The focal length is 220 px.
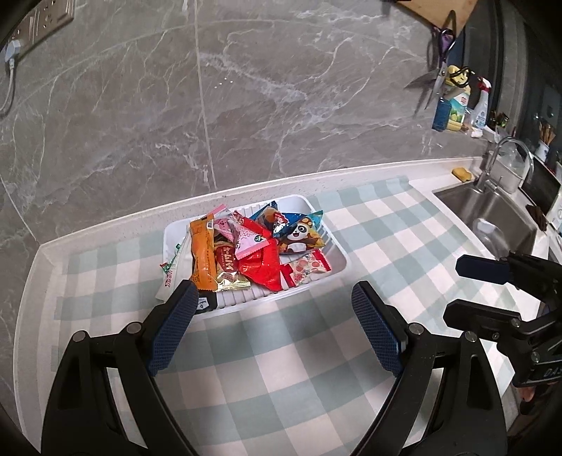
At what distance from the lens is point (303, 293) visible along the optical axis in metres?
0.329

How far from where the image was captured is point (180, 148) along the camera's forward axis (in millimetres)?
337

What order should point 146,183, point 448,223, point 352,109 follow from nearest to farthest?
point 146,183 → point 352,109 → point 448,223

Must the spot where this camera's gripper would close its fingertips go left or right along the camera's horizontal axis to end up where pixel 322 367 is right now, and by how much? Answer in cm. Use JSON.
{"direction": "right", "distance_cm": 6.3}

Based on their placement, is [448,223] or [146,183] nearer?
[146,183]

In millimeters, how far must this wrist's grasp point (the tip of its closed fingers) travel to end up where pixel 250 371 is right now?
193

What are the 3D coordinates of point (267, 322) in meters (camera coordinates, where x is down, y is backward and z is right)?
(0.137, -0.292, -0.010)

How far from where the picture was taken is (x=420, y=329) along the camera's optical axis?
67 millimetres

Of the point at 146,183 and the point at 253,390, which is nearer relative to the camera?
the point at 253,390

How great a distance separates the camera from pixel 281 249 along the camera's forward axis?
360 millimetres

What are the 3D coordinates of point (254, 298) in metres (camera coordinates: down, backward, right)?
(0.112, -0.331, -0.032)

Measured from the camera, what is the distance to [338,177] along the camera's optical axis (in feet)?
1.661

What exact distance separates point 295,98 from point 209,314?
1.291 feet

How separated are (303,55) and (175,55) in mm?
214

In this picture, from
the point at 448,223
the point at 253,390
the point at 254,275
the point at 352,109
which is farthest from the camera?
the point at 448,223

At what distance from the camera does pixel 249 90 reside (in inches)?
12.18

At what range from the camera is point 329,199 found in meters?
0.508

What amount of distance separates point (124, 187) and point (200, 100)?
21.0 centimetres

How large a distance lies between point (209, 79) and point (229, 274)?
0.998 ft

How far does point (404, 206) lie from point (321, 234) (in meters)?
0.297

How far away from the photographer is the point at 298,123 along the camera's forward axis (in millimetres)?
387

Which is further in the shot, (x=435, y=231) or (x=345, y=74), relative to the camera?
(x=435, y=231)

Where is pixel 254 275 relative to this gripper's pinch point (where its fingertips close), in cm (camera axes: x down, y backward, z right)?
(3.3, -17.1, -2.9)

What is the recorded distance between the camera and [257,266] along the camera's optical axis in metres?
0.304

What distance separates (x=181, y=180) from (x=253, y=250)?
0.207 metres

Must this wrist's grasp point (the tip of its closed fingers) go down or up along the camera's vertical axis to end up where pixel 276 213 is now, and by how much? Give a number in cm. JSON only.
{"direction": "up", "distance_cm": 5.9}

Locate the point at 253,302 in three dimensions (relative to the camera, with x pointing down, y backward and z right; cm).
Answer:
(11.3, -31.1, -3.2)
